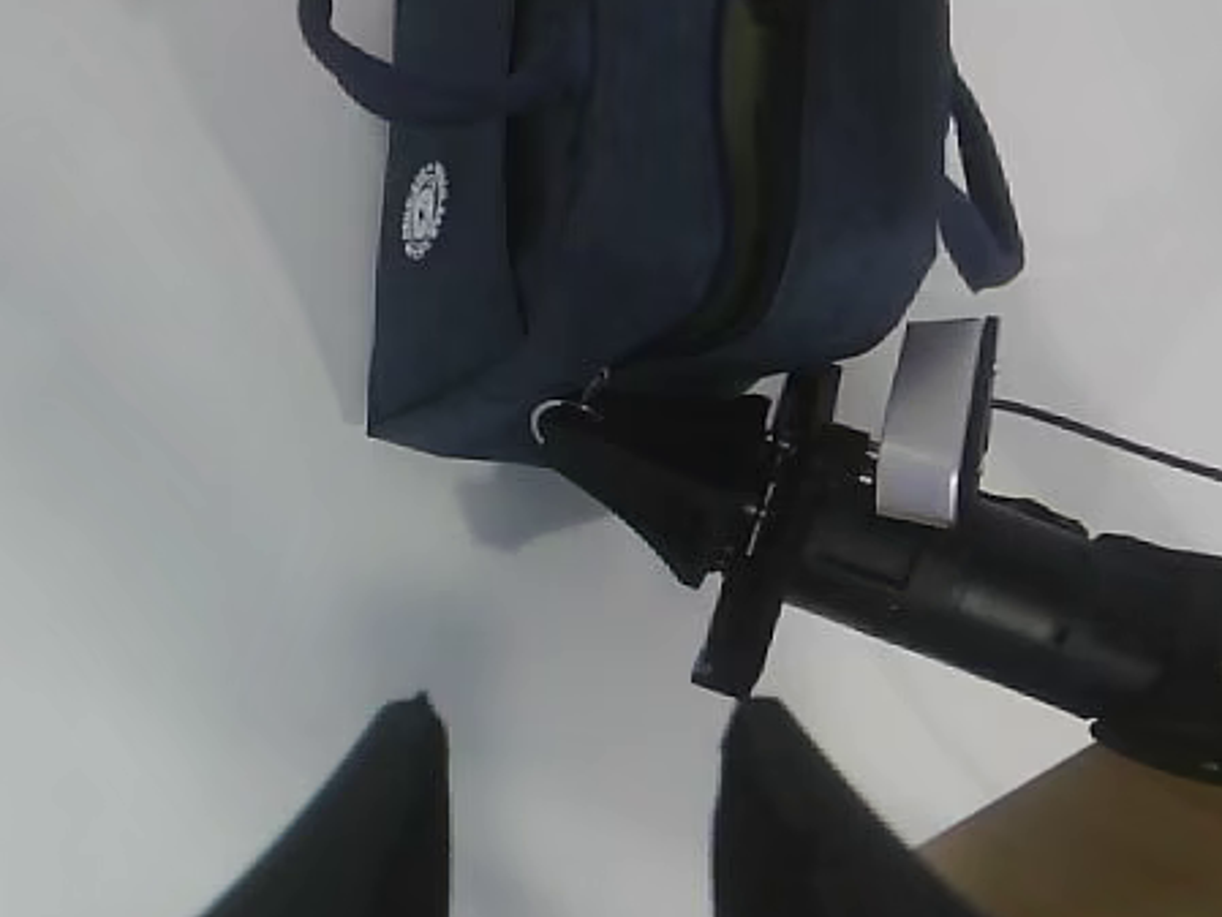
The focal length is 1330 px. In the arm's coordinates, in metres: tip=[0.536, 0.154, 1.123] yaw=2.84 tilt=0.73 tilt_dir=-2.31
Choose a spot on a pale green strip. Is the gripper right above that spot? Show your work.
Pale green strip: pixel (738, 137)
Going straight down, the gripper lands at: (180, 816)
Offset right in the image ≈ 0.088 m
Offset up in the image ≈ 0.149 m
Image right, in the arm's axes = (cos(yaw), sin(yaw)) = (cos(2.84), sin(2.84)) = (-0.955, 0.297)
Image up, in the arm's axes = (-sin(yaw), cos(yaw)) = (-0.297, -0.955)
Move = offset right * image right + offset up * image up = 0.088 * (-0.955, 0.297) + 0.149 * (-0.297, -0.955) = (-0.128, -0.116) m
Target = tip + move = (0.536, 0.154) + (-0.128, -0.116) = (0.408, 0.038) m
Length of the move = sqrt((-0.128)^2 + (-0.116)^2) = 0.173 m
Lined up (within 0.02 m)? 0.173 >= 0.02, so no
